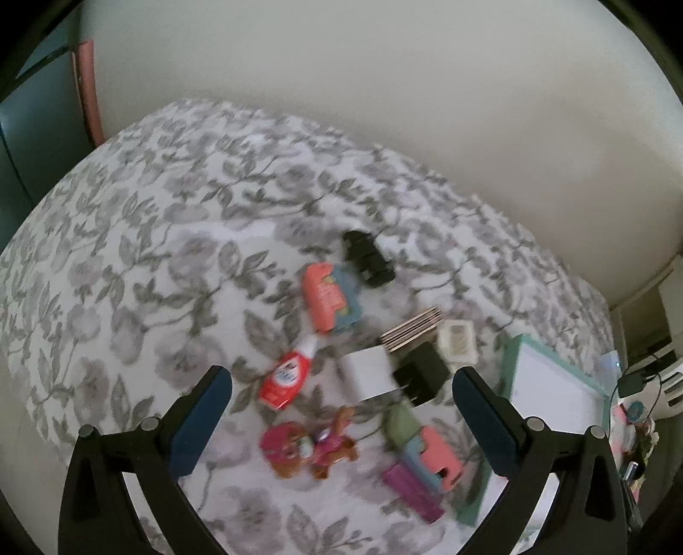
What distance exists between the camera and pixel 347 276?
0.939 feet

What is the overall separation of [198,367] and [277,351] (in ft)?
0.252

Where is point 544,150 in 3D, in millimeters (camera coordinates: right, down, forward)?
(386, -270, 328)

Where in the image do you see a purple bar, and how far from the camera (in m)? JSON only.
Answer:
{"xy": [412, 493], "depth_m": 0.179}

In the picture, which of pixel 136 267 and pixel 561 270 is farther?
pixel 561 270

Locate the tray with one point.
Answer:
[519,367]

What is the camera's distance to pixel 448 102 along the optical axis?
355 mm

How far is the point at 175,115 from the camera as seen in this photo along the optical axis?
0.415 meters

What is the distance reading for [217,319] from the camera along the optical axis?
233 millimetres

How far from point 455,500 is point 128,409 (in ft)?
1.088

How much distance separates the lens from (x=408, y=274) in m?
0.305

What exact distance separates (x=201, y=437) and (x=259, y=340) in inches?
6.36

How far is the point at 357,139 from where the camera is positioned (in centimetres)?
44.4

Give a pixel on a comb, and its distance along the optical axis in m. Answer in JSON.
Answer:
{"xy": [412, 329], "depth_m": 0.253}

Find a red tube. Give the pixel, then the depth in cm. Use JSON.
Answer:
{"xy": [287, 378], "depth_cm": 20.4}

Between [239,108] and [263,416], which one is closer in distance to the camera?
[263,416]

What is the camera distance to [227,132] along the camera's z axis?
1.286 feet

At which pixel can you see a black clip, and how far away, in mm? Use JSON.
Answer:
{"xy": [369, 258], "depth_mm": 274}

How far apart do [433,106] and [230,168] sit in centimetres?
37.5

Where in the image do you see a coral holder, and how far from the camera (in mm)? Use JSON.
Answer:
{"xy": [440, 459], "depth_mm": 190}

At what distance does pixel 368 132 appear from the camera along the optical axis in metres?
0.462

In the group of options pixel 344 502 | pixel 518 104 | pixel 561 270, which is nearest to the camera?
pixel 344 502

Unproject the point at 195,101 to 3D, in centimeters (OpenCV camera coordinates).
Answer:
(-37.2, -49.3, 45.9)
